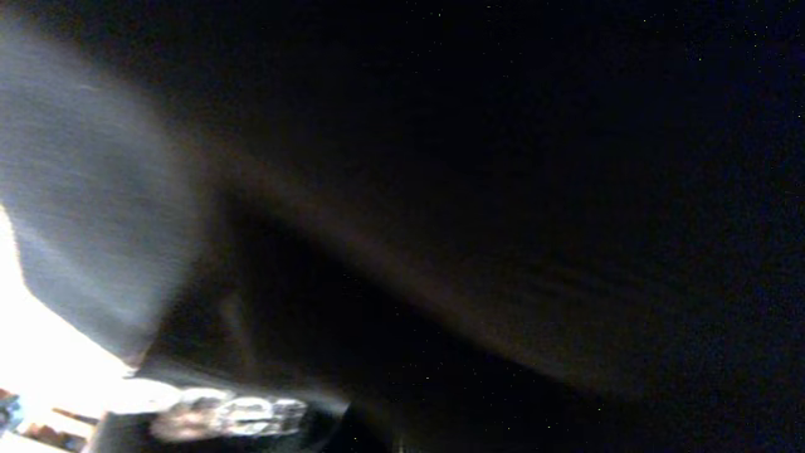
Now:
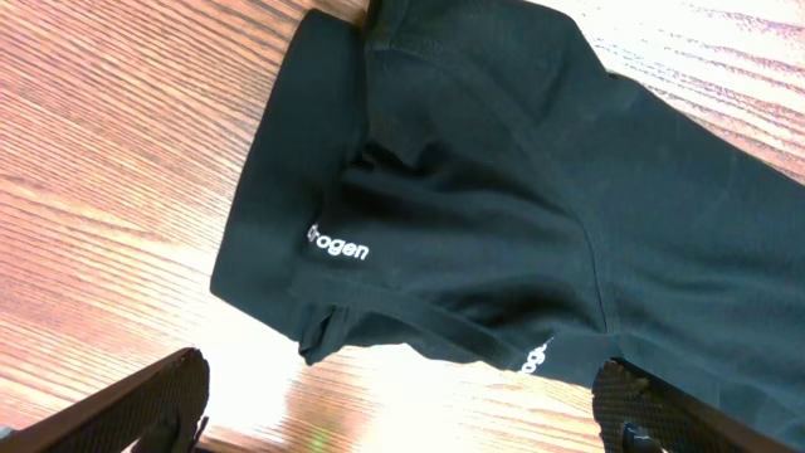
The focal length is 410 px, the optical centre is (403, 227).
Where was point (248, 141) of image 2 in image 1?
out of view
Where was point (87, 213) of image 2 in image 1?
out of view
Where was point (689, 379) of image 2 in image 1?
out of view
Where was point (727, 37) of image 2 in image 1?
out of view
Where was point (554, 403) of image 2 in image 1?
out of view
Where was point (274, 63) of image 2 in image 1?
out of view
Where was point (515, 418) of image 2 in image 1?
out of view
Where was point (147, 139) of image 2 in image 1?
out of view
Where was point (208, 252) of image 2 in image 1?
out of view
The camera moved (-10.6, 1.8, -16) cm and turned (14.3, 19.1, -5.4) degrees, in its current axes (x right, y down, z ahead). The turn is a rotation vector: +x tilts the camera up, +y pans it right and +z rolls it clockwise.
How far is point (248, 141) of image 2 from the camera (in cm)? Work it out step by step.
Match in image 1: out of view, so can't triangulate
Estimated depth ≈ 21.8 cm
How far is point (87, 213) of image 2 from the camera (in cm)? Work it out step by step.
Match in image 1: out of view, so can't triangulate
Estimated depth ≈ 24.5 cm
